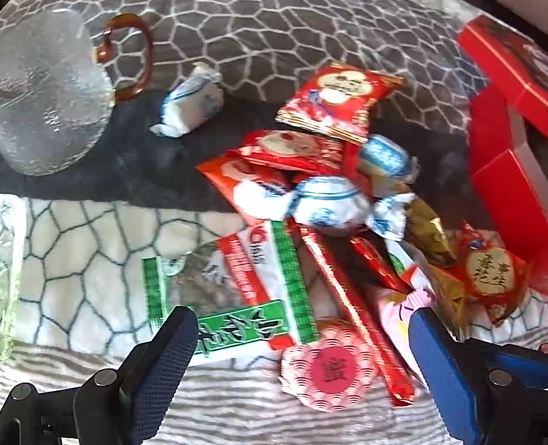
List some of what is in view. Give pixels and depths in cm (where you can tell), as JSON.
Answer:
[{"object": "glass jug", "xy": [37, 94]}, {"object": "round pink-and-red sweet", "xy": [331, 375], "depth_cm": 14.5}]

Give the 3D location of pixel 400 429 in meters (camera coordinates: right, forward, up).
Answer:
(0.081, 0.172, -0.139)

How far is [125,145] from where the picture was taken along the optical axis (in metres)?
0.207

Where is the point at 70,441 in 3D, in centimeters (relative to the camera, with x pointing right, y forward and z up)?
(-13.3, 13.8, -13.5)

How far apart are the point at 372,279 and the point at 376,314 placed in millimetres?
20

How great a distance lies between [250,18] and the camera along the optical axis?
26.9 cm

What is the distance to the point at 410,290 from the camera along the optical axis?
146 millimetres

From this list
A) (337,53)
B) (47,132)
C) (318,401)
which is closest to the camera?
(318,401)

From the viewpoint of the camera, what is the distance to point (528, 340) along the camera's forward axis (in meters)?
0.208

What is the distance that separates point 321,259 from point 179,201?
0.328ft

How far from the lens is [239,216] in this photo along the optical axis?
204 mm

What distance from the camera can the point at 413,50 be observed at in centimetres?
29.7

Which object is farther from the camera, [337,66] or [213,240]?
[337,66]

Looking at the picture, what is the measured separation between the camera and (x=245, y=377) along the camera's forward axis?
0.172 metres

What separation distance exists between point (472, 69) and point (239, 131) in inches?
11.94

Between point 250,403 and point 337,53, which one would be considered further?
point 337,53

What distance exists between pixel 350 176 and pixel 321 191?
31mm

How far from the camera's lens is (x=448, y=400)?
0.071 metres
